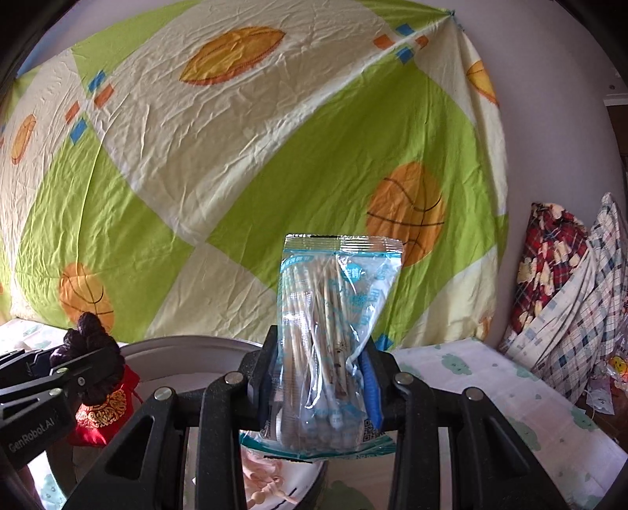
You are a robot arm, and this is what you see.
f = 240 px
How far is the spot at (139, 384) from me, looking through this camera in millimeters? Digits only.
223

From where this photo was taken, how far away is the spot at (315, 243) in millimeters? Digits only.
134

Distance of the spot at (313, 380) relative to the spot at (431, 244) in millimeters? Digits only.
329

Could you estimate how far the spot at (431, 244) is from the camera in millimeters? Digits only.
349

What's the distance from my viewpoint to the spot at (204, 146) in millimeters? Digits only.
259

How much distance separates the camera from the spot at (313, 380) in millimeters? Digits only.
89

